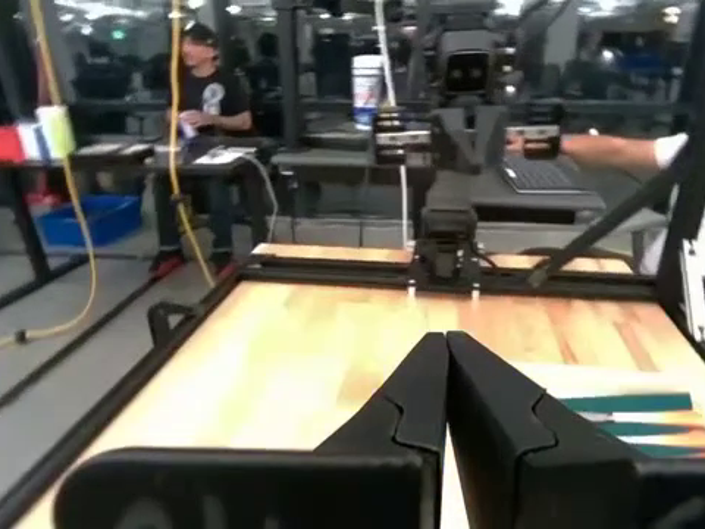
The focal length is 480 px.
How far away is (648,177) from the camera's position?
3.995 ft

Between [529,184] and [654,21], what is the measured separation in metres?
2.865

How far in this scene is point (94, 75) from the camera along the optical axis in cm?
346.8

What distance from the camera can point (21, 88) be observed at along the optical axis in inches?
128.25

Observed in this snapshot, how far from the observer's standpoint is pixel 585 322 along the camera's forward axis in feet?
2.276

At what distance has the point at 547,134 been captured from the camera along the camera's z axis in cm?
43.8

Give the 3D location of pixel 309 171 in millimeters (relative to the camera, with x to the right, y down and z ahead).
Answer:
(-101, -221, 1142)

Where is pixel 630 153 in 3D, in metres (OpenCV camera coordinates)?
(0.753, -0.301, 1.231)

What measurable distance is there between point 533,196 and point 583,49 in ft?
9.130

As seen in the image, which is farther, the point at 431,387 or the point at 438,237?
the point at 438,237

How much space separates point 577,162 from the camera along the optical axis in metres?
1.362

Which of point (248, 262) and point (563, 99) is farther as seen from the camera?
point (563, 99)

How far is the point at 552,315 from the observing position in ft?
2.362

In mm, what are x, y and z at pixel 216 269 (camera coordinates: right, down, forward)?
(-773, 30, 2790)

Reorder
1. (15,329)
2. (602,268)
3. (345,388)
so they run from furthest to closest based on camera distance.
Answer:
1. (15,329)
2. (602,268)
3. (345,388)

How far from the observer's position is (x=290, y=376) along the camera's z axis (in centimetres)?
61.1

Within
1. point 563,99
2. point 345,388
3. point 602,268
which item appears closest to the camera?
point 345,388

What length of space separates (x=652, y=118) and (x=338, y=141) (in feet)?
9.928

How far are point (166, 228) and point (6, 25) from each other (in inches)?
69.20

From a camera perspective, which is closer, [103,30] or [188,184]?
[188,184]

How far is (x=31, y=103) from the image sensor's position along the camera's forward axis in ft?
10.867

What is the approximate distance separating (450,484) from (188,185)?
1.882 metres

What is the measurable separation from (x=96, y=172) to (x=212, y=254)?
0.855m
